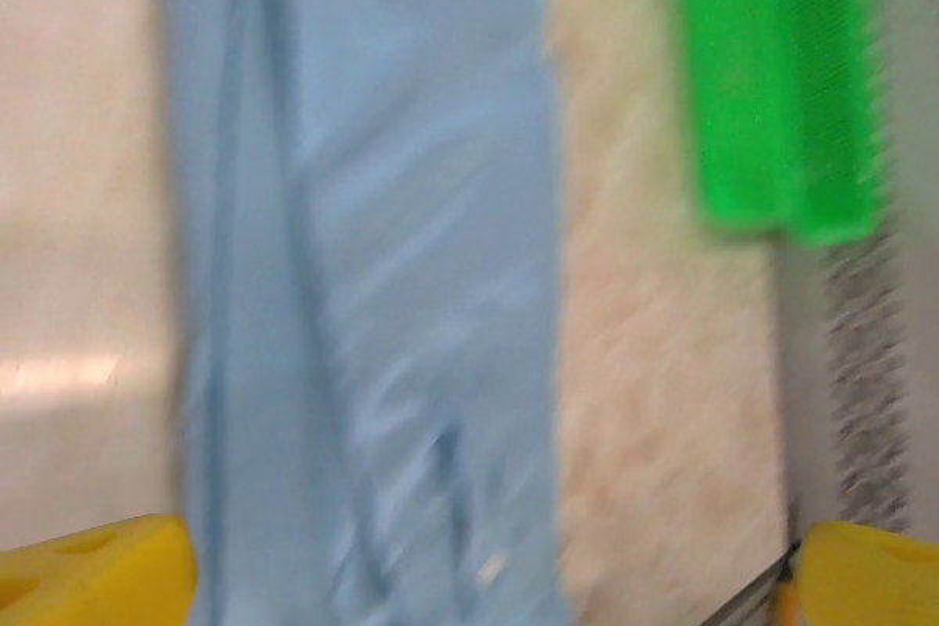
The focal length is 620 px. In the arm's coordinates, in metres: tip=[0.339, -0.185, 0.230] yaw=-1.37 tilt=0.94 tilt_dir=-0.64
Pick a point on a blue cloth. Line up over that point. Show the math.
Blue cloth: at (360, 337)
Where the gripper would land: (110, 451)
Gap right in the picture ≈ 0.100 m
Gap up in the picture ≈ 0.052 m
Picture right, in the arm's axes = (cos(yaw), sin(yaw)) = (cos(-1.37), sin(-1.37)) = (0.199, -0.980)
Picture up, in the arm's axes = (-sin(yaw), cos(yaw)) = (0.980, 0.199)
Move = gap right · picture right + gap up · picture up = 0.100 · (0.199, -0.980) + 0.052 · (0.980, 0.199) = (0.071, -0.088) m
Goal = tip + move = (0.339, -0.185) + (0.071, -0.088) = (0.410, -0.273) m
Distance to move = √(0.071² + (-0.088)²) = 0.113 m
Lined up before the move (within 0.02 m)? 0.113 ≥ 0.02, so no
